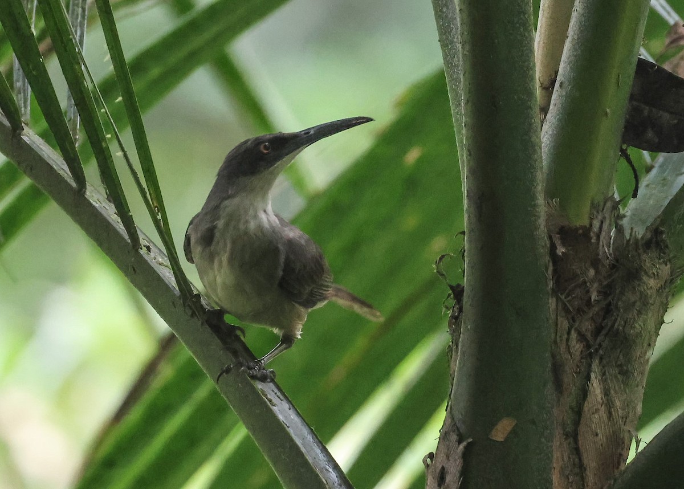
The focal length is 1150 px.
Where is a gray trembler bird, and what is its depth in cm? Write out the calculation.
Location: (263, 244)
Opposite edges: (255, 137), (271, 377)
Apparent size = sqrt((271 - 255)**2 + (377 - 137)**2) = 241 px
Actual size ~ 15.5 cm
Distance from the camera = focal length * actual size / apparent size = 1150 * 15.5 / 241 = 74.0 cm
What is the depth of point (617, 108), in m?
0.507
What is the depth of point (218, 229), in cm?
73.3
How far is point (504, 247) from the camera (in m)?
0.472
